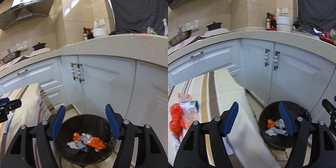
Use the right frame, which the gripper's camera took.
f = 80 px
Query: Range to the striped tablecloth @ (227, 93)? Report lengths in centimetres. Round it.
Result: 25 cm
Query: Range to the beige counter @ (258, 35)? Report lengths in centimetres. Round it.
Result: 43 cm
Query: Range to the point at (313, 53)? Report lengths in centimetres. Round it.
Result: 24 cm
Query: Range to the point at (201, 34)? Report lengths in centimetres. Round it.
Result: 78 cm
Query: Range to the point at (322, 49)? Report lengths in centimetres. Round it.
Result: 18 cm
Query: Range to the point at (243, 117)? Report lengths in centimetres. Round it.
Result: 18 cm
Query: distance camera the point at (263, 43)
Report lengths in centimetres. Round it.
Result: 46 cm
Query: What's the distance to the point at (246, 88) from the camera position? Report lengths in centimetres. Round it.
Result: 105 cm
